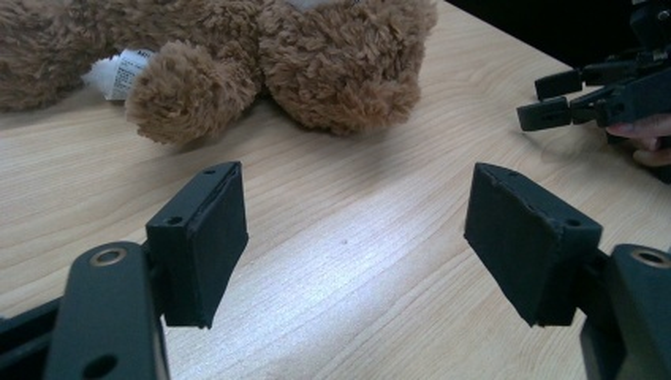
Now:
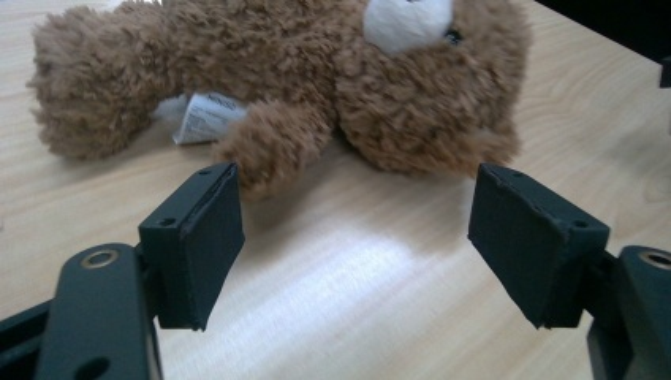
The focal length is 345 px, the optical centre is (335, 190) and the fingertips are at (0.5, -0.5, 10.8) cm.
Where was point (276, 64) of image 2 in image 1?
[202, 20]
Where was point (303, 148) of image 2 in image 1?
[220, 87]
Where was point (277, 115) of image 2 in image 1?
[195, 53]
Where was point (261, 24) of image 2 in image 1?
out of view
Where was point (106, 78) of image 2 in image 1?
[32, 27]
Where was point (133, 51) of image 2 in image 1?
[62, 4]
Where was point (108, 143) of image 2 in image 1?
[33, 93]
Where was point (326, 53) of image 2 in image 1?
[249, 13]
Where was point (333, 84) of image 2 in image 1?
[256, 43]
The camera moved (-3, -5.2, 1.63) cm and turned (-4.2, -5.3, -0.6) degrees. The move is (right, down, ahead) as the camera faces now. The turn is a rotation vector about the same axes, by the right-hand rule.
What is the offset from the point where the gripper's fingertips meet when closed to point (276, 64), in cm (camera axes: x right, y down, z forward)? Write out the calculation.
In image 1: (202, 20)
Lens distortion: small
Corrected for the turn = (202, 20) rotated by (4.2, 5.3, 0.6) degrees = (235, -8)
Disparity in y = -8 - 64 = -72 px
Pixels from centre = -8 - 190 = -198 px
Depth = (focal length · move down - pixels from centre · move ahead) / disparity = (345 · (-5.2) - (-198) · 1.63) / (-72) = (-1794 - (-322.74)) / (-72) = -1471.26 / (-72) = 20.4 cm
Right of the camera = (x - centre x) · depth / focal length = (276 - 335) · 20.4 / 345 = -3.5 cm
Down from the camera = (y - centre y) · depth / focal length = (64 - 190) · 20.4 / 345 = -7.5 cm
Offset = (right, down, depth) - fingertips = (-3.5, -7.5, 20.4) - (0.5, -0.5, 10.8) = (-4.0, -7.0, 9.6) cm
Between the fingers? no
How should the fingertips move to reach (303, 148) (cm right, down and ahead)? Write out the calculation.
In image 1: (220, 87)
Lens distortion: small
Corrected for the turn = (220, 87) rotated by (4.2, 5.3, 0.6) degrees = (253, 61)
Disparity in y = 61 - 148 = -87 px
Pixels from centre = 61 - 190 = -129 px
Depth = (focal length · move down - pixels from centre · move ahead) / disparity = (345 · (-5.2) - (-129) · 1.63) / (-87) = (-1794 - (-210.27)) / (-87) = -1583.73 / (-87) = 18.2 cm
Right of the camera = (x - centre x) · depth / focal length = (303 - 335) · 18.2 / 345 = -1.7 cm
Down from the camera = (y - centre y) · depth / focal length = (148 - 190) · 18.2 / 345 = -2.2 cm
Offset = (right, down, depth) - fingertips = (-1.7, -2.2, 18.2) - (0.5, -0.5, 10.8) = (-2.2, -1.7, 7.4) cm
Between the fingers? no
